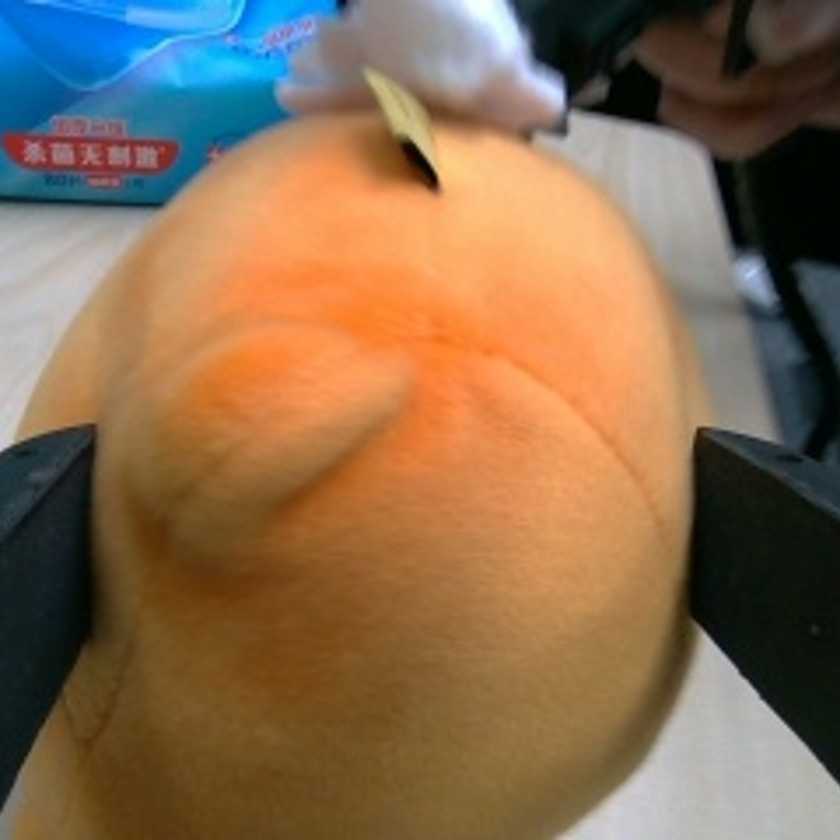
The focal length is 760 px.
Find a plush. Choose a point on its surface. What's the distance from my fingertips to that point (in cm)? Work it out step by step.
Where the fingertips would meet: at (390, 470), depth ≈ 11.4 cm
Plush: at (372, 491), depth ≈ 7.2 cm
Forward = object depth − fingertip depth = 7.2 − 11.4 = -4.2 cm
Right of the fingertips ≈ -0.5 cm
Down from the fingertips ≈ -0.1 cm
Distance = √(forward² + right² + down²) = √((-4.2)² + (-0.5)² + (-0.1)²) = 4.2 cm
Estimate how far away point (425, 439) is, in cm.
7.4
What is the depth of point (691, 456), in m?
0.094
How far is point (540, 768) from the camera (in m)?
0.076
